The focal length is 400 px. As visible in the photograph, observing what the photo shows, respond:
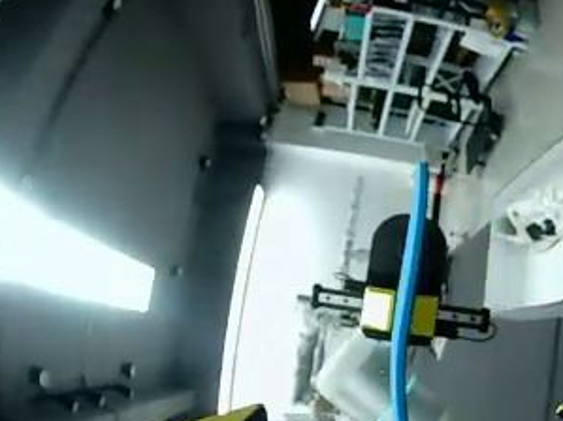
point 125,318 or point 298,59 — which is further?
point 298,59

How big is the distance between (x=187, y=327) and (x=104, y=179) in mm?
2450

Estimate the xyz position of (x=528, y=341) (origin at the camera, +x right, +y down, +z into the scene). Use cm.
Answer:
(52.3, 28.0, 70.6)

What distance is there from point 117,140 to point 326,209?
2809 millimetres

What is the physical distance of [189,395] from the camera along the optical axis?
4.701 meters

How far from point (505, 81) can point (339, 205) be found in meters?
2.597

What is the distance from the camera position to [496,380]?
2.733ft

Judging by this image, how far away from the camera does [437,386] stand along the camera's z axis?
1.365m

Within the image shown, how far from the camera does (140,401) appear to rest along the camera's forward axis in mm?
3558

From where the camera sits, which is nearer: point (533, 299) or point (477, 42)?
point (533, 299)

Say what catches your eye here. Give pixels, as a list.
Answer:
- insole (400, 386)

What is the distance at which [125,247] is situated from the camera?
3904 millimetres

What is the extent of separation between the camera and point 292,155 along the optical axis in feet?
18.054

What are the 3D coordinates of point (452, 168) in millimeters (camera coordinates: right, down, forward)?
(2190, -597, 4856)

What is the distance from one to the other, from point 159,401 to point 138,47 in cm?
350.5

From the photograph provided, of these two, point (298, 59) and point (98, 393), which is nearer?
point (98, 393)

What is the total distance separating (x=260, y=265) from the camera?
202.74 inches

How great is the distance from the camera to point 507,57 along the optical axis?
3312mm
